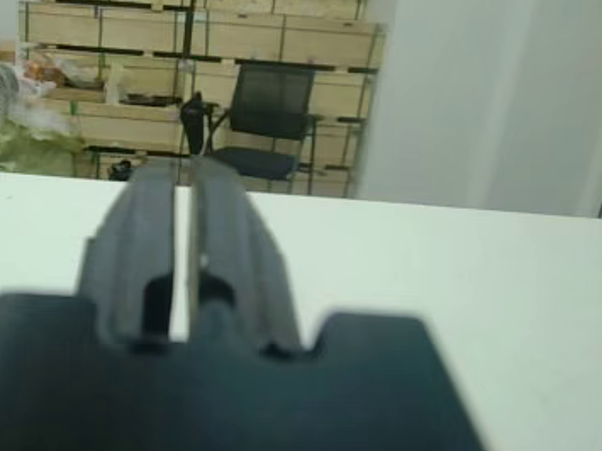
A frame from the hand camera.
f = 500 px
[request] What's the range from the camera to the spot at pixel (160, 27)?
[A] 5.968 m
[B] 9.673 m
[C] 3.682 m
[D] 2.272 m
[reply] [D]
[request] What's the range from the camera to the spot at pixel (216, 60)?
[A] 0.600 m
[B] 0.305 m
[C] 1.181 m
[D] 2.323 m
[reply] [D]
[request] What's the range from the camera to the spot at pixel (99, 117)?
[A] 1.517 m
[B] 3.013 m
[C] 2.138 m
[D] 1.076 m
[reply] [C]
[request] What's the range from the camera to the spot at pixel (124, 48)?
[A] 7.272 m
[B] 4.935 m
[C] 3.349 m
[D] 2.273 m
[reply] [D]
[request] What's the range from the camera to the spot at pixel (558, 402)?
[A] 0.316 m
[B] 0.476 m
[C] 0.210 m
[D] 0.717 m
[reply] [A]
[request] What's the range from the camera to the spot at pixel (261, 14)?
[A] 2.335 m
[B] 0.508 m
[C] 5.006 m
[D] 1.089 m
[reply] [A]
